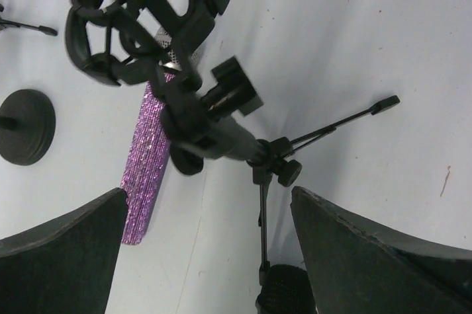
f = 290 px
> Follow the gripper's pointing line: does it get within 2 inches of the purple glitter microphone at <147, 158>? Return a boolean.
false
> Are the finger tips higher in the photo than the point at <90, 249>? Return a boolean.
true
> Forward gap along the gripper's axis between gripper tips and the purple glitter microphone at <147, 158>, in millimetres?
approx. 103 millimetres
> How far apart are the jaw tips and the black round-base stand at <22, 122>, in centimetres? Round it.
approx. 36 centimetres
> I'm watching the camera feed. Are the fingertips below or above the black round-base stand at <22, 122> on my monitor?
below
